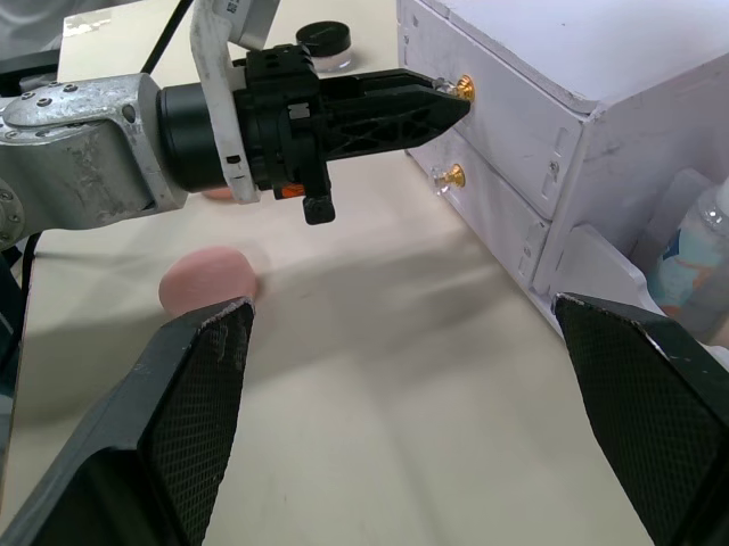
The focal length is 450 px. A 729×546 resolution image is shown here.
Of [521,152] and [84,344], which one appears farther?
[84,344]

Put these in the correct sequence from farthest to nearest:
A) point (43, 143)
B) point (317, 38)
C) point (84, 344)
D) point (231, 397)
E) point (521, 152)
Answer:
point (317, 38), point (84, 344), point (521, 152), point (43, 143), point (231, 397)

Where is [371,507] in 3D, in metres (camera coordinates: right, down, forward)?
(0.002, 0.099, 0.186)

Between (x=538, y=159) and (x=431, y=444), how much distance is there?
133 mm

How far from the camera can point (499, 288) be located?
0.25m

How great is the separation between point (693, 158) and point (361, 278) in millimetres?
171

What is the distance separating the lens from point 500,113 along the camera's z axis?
7.92 inches

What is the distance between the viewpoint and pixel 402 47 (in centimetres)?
27.0

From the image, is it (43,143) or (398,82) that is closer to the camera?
(43,143)

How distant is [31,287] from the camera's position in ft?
0.93

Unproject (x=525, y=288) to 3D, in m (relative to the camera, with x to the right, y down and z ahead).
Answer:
(0.085, 0.009, 0.239)

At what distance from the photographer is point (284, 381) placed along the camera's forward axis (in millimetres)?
227

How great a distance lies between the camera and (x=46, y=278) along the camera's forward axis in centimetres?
28.8

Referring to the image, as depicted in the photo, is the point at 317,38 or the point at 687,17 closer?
the point at 687,17

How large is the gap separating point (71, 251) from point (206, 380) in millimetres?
288

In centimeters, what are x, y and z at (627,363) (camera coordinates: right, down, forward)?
(4.4, 1.6, 7.5)

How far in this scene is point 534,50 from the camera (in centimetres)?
18.1

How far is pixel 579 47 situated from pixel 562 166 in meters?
0.05

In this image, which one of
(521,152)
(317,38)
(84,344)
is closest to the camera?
(521,152)

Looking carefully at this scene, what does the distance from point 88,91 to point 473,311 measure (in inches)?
8.14

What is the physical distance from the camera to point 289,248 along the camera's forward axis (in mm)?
286

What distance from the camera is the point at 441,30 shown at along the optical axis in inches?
8.75

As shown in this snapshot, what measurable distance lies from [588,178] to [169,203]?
6.89 inches
